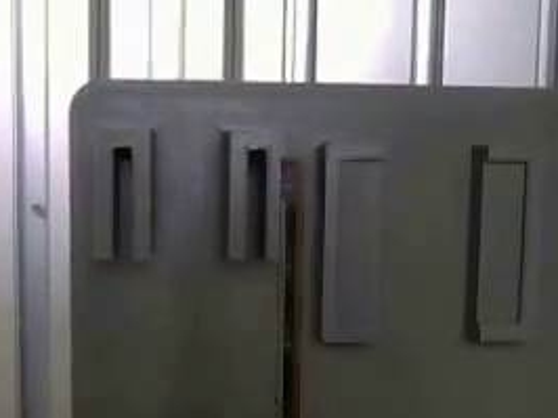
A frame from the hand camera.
Give the depth of point (x=271, y=187) relative to the camera. (in cm) Roughly is fine. Spell it out. twenty-four centimetres
More than 60 centimetres between the camera and point (x=175, y=1)? no
how far is point (x=401, y=22) from point (x=9, y=95) in real life
(in cm) Roughly is fine. Spell it out. twelve centimetres
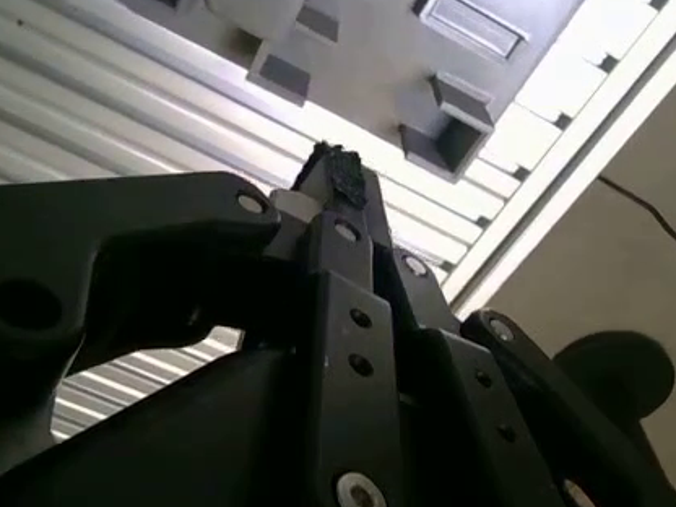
Give the depth of point (x=437, y=69) relative to the camera. (in cm) Roughly is fine. Spell it out. thirty-five centimetres
More than 50 centimetres between the camera and point (x=493, y=56)? no
how far is point (x=437, y=69) from point (x=639, y=332) in real life
(in cm) Roughly is fine. Spell it out. one hundred thirty-five centimetres
